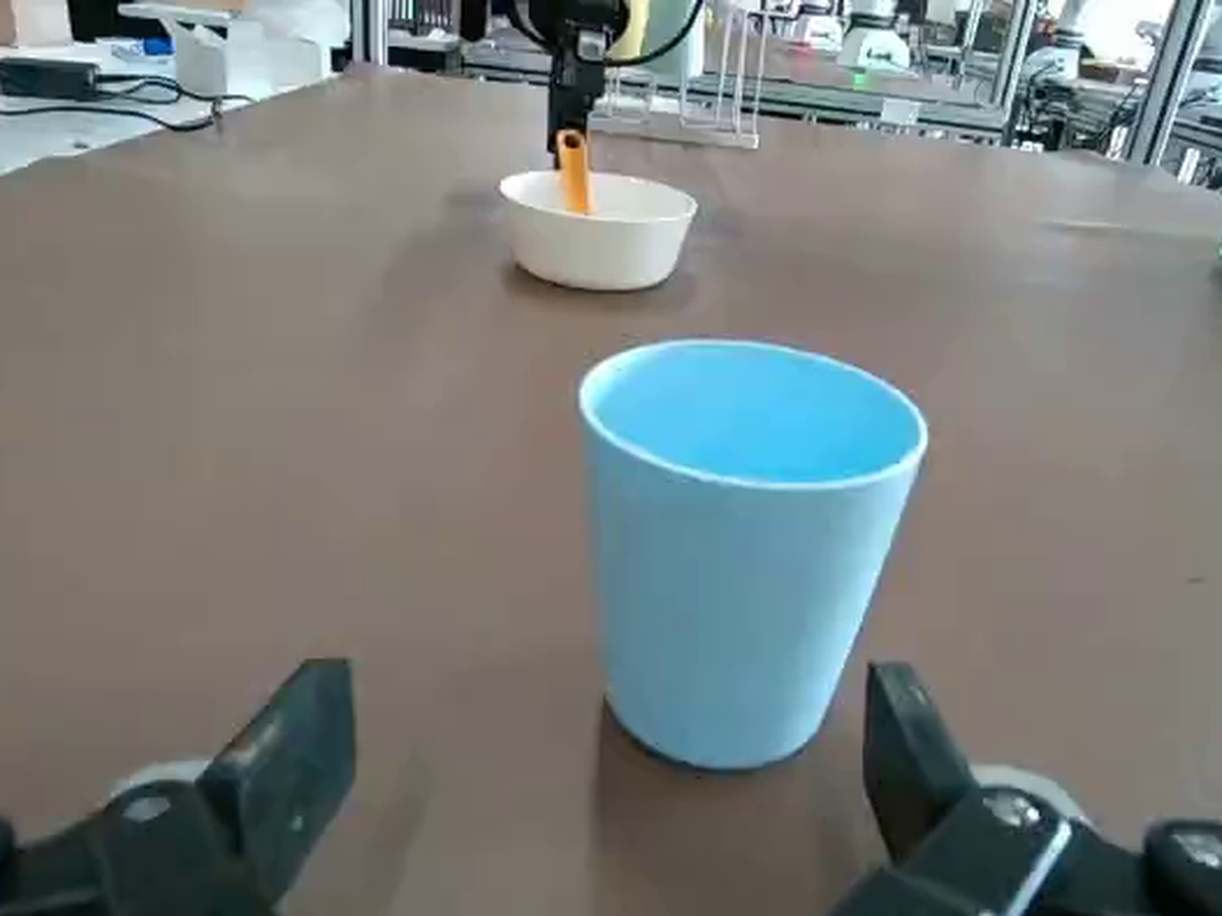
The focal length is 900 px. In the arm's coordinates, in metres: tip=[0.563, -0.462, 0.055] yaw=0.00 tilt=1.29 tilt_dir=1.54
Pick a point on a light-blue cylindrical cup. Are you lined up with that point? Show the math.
Light-blue cylindrical cup: pixel (754, 573)
Where the gripper would land if it went straight down: (592, 904)
Gap right in the picture: about 0.026 m
Gap up in the picture: about 0.026 m
Picture right, in the arm's axes = (cos(yaw), sin(yaw)) = (cos(0.00), sin(0.00)) = (1.000, 0.000)
Picture up, in the arm's axes = (-sin(yaw), cos(yaw)) = (0.000, 1.000)
Move = gap right * picture right + gap up * picture up = 0.026 * (1.000, 0.000) + 0.026 * (0.000, 1.000) = (0.026, 0.026) m
Target = tip + move = (0.563, -0.462) + (0.026, 0.026) = (0.589, -0.436) m
Distance to move = sqrt(0.026^2 + 0.026^2) = 0.037 m
Lined up (within 0.02 m)? 0.037 >= 0.02, so no
